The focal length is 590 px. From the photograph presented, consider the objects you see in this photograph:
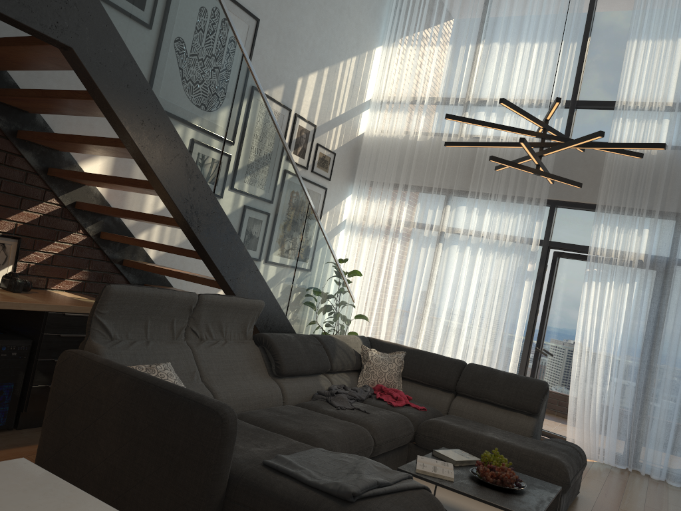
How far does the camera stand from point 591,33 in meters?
6.41

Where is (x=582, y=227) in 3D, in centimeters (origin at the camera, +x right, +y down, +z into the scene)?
(254, -30, 620)

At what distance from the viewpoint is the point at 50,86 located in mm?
3835

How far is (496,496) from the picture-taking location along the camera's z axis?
287cm

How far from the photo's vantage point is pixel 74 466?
2.60m

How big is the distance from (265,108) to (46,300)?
5.98 ft

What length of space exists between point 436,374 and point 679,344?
2.43 m

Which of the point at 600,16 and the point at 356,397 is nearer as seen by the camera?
the point at 356,397

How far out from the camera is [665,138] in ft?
18.9

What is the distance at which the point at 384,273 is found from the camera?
6880 mm

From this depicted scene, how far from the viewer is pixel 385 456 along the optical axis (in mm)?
3687

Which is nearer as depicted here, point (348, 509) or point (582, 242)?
point (348, 509)

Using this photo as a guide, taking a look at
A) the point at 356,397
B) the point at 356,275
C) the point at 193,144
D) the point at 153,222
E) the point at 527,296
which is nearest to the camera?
the point at 193,144

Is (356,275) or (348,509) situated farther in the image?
(356,275)

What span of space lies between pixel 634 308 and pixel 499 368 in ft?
4.68

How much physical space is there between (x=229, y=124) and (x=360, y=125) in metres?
3.87

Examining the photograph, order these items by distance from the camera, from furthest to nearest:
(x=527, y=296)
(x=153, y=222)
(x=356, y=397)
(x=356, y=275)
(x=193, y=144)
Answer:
(x=356, y=275) > (x=527, y=296) > (x=356, y=397) > (x=153, y=222) > (x=193, y=144)

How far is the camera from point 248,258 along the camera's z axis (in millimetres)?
3948

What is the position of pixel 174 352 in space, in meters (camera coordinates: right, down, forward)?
(-0.91, 0.53, 3.22)

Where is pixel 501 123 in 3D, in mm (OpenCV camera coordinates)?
(1760, -1446, 6462)

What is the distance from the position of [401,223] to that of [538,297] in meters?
1.72

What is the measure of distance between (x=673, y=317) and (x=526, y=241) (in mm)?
1519

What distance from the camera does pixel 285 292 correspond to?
176 inches
